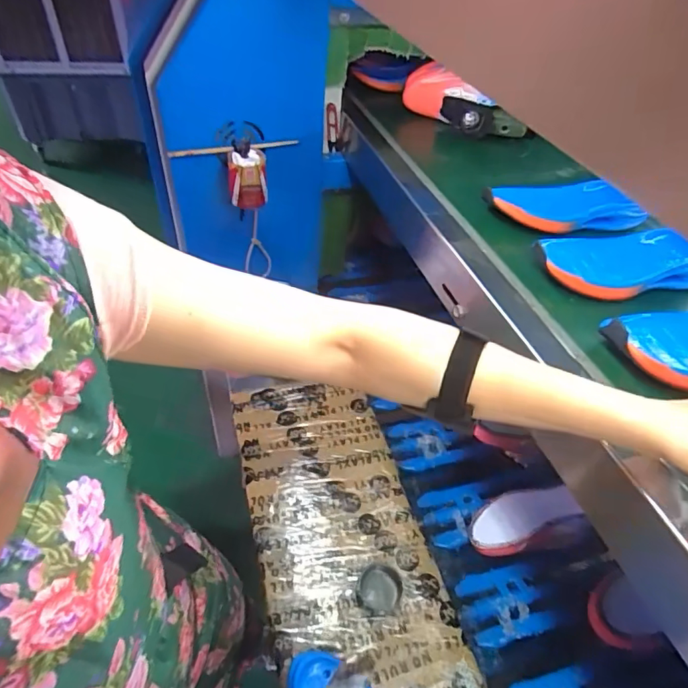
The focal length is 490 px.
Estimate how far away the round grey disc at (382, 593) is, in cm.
66.4
